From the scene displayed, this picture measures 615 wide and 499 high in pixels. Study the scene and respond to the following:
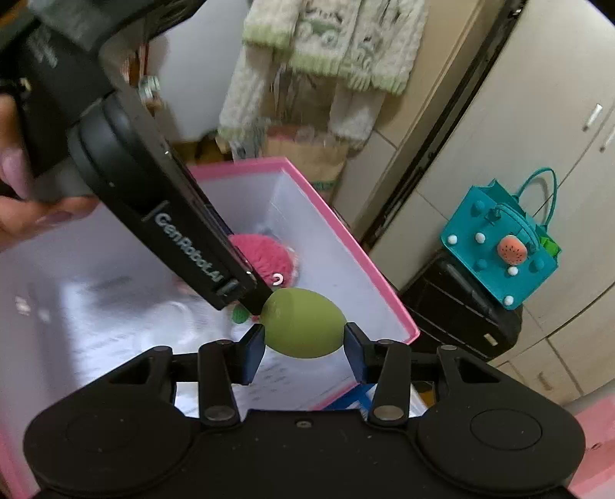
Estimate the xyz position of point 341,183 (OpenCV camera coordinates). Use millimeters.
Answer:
(171, -373, 1242)

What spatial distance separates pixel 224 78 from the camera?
3.675 feet

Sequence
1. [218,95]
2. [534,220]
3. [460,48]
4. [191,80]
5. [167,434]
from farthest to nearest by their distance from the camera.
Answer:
[218,95]
[191,80]
[460,48]
[534,220]
[167,434]

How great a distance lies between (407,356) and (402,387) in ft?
0.083

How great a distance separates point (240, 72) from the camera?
2.151ft

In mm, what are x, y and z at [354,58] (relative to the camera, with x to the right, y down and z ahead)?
(150, -604, 663)

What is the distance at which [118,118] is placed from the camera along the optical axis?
57 mm

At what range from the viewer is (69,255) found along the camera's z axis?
18.9 cm

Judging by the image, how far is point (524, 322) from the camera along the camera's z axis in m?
0.728

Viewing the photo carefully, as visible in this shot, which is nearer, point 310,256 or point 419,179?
point 310,256

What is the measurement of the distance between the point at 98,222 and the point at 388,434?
9.49 inches

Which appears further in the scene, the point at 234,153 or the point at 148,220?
the point at 234,153

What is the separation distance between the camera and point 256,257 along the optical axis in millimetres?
269

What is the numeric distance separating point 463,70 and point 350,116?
0.474m

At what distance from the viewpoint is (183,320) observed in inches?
9.77

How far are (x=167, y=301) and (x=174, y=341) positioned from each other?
4.2cm

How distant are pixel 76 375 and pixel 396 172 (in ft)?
3.815

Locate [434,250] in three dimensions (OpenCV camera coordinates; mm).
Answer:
(447, -53, 905)

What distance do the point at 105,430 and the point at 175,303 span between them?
0.734 feet

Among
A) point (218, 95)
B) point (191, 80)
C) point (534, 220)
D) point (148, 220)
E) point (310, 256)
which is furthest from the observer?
point (218, 95)

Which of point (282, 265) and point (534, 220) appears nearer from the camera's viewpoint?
point (282, 265)

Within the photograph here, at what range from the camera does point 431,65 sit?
71.4cm

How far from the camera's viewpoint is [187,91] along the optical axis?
1077 millimetres
